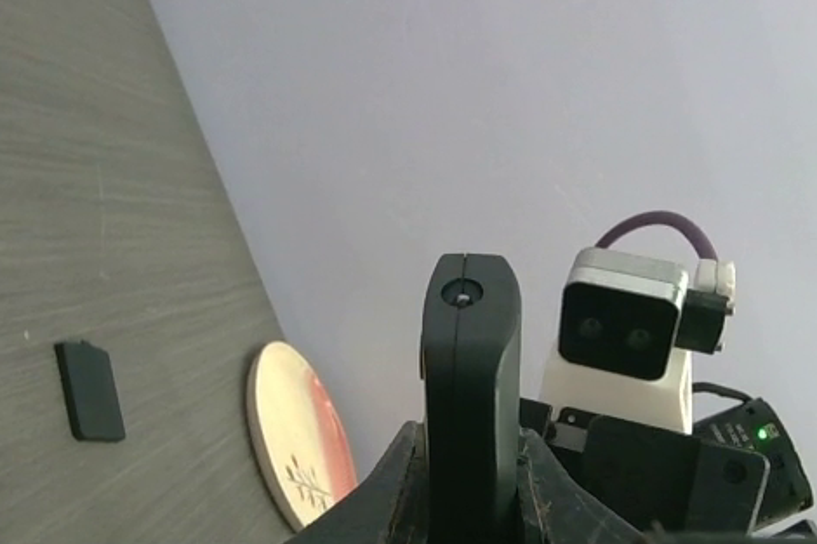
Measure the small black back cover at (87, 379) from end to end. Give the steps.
Physical size ≈ 5.9 cm
Opposite edges: (79, 342), (100, 440)
Apparent size = √((100 - 79)² + (440 - 342)²) = 100 px
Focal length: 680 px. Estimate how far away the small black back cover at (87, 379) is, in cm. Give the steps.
Distance from the camera = focal length × physical size / apparent size = 680 × 5.9 / 100 = 40.1 cm
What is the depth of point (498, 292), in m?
0.102
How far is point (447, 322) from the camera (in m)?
0.096
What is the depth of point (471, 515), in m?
0.100
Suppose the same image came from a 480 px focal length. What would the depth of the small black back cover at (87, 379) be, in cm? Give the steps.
Distance from the camera = focal length × physical size / apparent size = 480 × 5.9 / 100 = 28.3 cm
